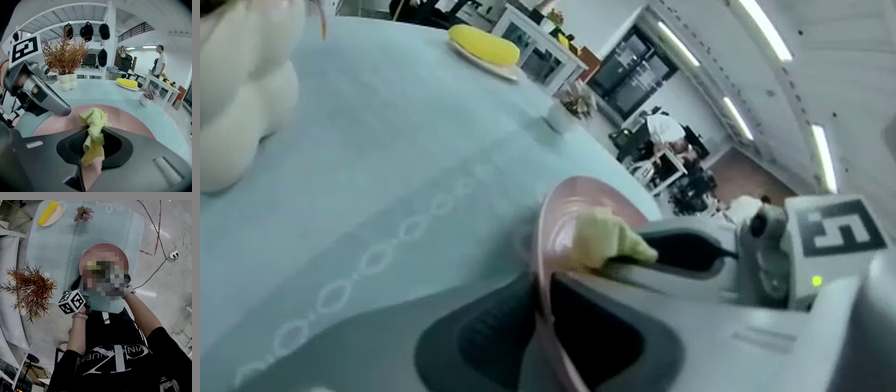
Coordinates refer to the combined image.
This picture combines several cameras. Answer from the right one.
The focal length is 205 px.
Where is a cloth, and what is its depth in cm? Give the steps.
Pixel: (609, 237)
Edge pixels: (611, 208), (611, 259)
Size in the image = 259 - 208 = 51 px
True size: about 3.6 cm
Depth = focal length * true size / size in the image = 205 * 3.6 / 51 = 14.5 cm
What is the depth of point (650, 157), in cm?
315.9
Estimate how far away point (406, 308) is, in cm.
8.6
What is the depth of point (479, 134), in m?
0.212
